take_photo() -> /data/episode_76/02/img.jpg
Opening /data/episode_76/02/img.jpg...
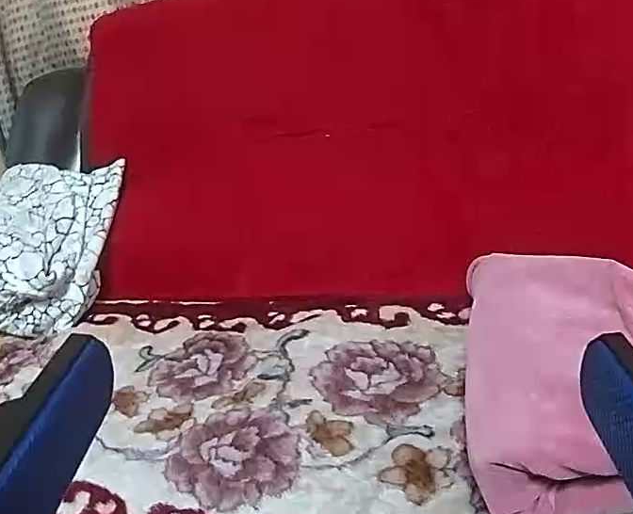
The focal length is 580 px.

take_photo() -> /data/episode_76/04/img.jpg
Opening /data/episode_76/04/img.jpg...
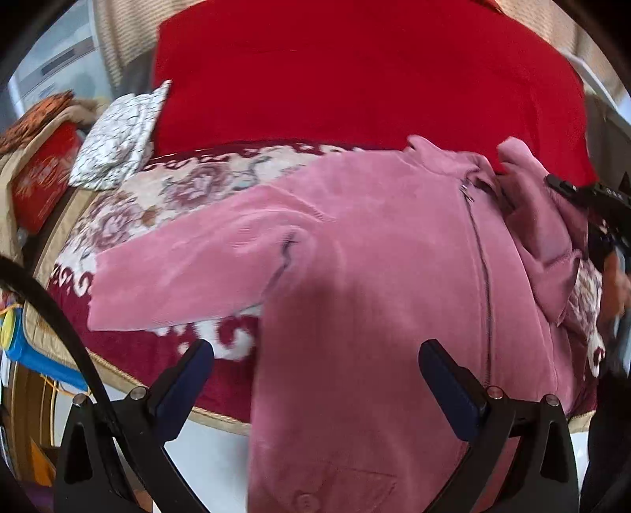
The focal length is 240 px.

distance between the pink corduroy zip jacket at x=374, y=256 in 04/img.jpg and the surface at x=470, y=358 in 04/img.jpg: 14.3 cm
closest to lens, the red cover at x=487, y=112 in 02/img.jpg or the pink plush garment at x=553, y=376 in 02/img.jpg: The pink plush garment
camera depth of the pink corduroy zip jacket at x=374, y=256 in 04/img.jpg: 24.6 cm
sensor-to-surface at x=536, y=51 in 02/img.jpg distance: 75.8 cm
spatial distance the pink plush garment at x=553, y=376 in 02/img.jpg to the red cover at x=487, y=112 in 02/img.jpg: 48.4 cm
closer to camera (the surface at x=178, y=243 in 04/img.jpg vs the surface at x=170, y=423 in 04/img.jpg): The surface at x=170, y=423 in 04/img.jpg
